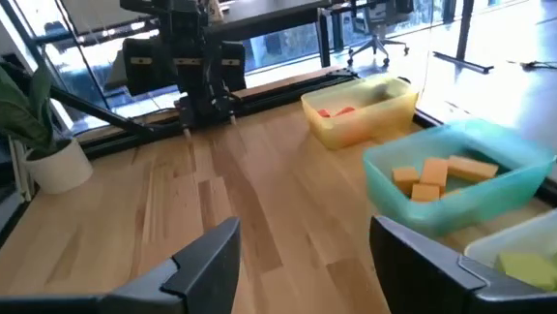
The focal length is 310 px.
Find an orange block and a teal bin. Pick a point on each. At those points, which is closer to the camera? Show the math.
Orange block: pixel (425, 193), depth ≈ 39.0 cm
Teal bin: pixel (477, 140), depth ≈ 44.7 cm
Comparison: 39.0 < 44.7
Answer: orange block
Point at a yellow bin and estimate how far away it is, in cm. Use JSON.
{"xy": [347, 131], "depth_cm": 53.6}
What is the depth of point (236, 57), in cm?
54.0
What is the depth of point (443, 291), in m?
0.066
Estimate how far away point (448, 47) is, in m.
3.476
